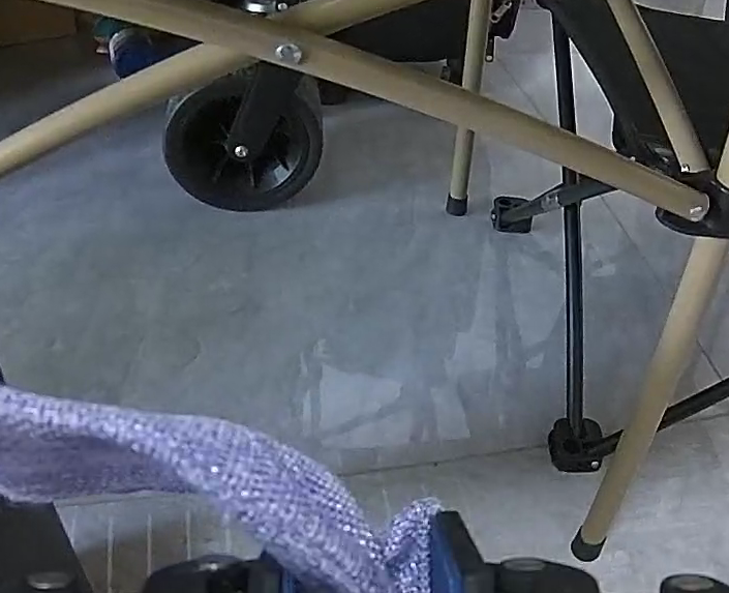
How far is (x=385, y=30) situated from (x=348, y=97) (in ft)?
0.605

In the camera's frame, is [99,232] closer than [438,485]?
No

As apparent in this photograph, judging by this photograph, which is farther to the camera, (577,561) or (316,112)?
(316,112)

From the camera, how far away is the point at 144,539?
536mm

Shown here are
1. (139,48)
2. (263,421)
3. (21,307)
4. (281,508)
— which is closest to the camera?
(281,508)

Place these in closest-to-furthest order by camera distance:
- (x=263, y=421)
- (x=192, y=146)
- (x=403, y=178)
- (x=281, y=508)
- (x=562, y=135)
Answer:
(x=281, y=508) < (x=562, y=135) < (x=263, y=421) < (x=192, y=146) < (x=403, y=178)

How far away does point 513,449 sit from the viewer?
613mm

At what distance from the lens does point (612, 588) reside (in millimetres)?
517

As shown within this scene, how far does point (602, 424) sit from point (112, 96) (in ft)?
1.665

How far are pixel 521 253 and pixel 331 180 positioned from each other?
236 millimetres

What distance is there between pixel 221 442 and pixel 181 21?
0.178m

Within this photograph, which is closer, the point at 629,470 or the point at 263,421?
the point at 629,470

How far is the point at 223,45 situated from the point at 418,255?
556 mm

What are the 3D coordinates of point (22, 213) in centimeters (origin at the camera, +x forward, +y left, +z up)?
(82.3, 39.4, 10.0)

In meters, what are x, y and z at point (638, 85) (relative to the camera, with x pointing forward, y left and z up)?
(0.497, -0.189, 0.148)

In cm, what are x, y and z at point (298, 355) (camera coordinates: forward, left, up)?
(68.0, 5.9, -5.2)

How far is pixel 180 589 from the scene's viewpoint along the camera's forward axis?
84 millimetres

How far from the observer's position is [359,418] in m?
0.631

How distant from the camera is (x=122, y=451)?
0.100 meters

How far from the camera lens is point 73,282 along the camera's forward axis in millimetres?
741

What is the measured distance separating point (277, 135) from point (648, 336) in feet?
1.410

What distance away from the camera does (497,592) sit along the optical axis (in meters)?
0.092

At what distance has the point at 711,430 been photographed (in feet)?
2.078
